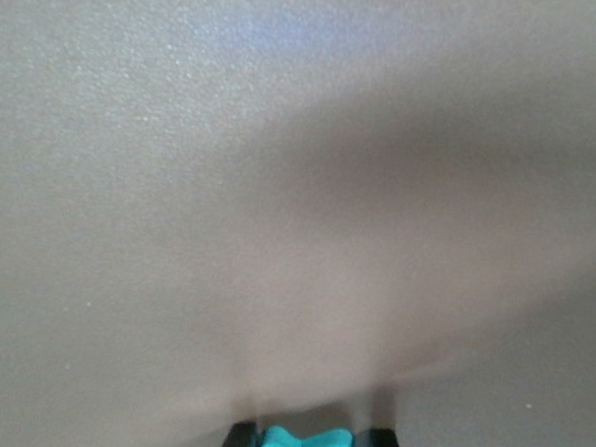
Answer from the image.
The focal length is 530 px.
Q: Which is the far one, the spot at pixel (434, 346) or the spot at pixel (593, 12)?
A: the spot at pixel (434, 346)
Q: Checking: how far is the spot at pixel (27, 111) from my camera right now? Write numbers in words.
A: fourteen centimetres
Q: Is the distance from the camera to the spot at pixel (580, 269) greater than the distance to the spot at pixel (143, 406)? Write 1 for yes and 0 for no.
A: 0
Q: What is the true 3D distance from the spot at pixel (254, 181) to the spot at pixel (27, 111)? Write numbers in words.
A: six centimetres
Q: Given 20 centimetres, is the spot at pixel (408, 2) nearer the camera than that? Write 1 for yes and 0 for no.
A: 1
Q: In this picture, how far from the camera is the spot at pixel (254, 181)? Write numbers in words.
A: fourteen centimetres
